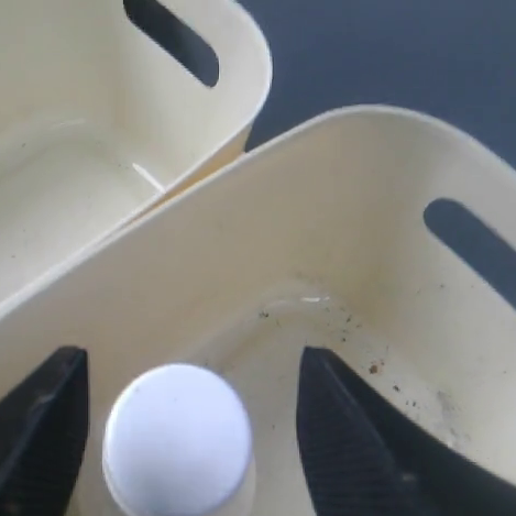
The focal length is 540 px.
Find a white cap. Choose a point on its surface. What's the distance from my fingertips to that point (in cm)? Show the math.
Where the fingertips would meet: at (197, 384), depth: about 12.0 cm
White cap: at (176, 440), depth: about 14.4 cm
Ahead = object depth - fingertip depth = 14.4 - 12.0 = 2.4 cm
Right of the fingertips: about -0.6 cm
Down from the fingertips: about 2.1 cm
Total distance = sqrt(ahead^2 + right^2 + down^2) = sqrt(2.4^2 + (-0.6)^2 + 2.1^2) = 3.2 cm
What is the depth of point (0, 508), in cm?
6.8
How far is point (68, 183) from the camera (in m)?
0.359
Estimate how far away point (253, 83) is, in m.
0.239
